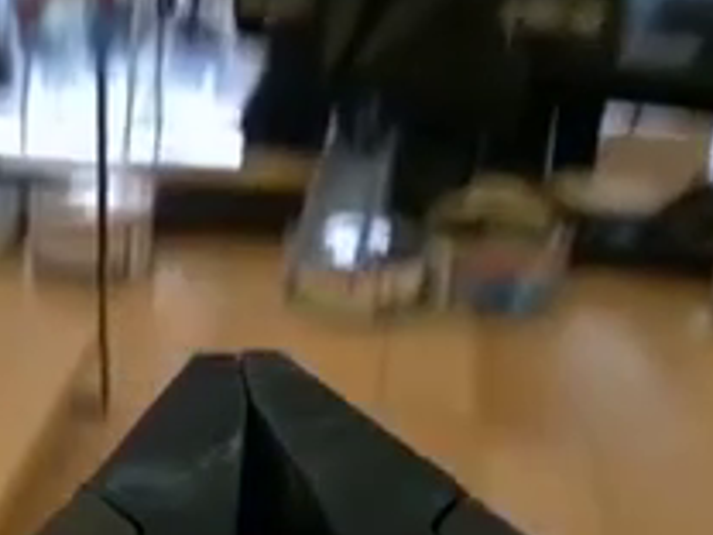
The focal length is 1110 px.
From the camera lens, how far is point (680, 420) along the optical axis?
0.569m

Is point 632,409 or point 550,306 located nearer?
point 632,409

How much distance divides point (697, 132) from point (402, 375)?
18.07 inches

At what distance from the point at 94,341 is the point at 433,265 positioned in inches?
8.86

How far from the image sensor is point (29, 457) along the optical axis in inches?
16.53

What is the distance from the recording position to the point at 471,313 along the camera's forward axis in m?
0.651

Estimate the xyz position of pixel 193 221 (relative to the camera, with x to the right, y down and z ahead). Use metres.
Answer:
(-0.111, -0.031, 0.742)

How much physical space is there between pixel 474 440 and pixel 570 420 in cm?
5.3

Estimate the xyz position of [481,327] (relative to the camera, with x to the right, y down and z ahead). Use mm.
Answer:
(64, 32, 635)

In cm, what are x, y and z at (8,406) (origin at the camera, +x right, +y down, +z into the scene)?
(-14.4, 5.8, 44.5)

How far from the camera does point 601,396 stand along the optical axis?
1.908ft

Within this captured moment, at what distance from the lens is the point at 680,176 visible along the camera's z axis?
81.9 cm

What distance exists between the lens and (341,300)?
638 millimetres

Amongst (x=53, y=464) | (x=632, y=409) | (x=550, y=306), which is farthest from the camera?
(x=550, y=306)

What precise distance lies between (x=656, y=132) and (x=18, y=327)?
59.9 cm

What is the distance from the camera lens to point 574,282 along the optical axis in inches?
27.42

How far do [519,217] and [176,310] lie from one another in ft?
0.681

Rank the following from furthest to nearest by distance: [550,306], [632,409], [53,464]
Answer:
1. [550,306]
2. [632,409]
3. [53,464]

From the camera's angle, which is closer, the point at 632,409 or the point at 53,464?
the point at 53,464

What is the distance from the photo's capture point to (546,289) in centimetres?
66.2

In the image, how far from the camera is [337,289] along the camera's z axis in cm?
63.5

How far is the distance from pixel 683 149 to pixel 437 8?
1.456 ft
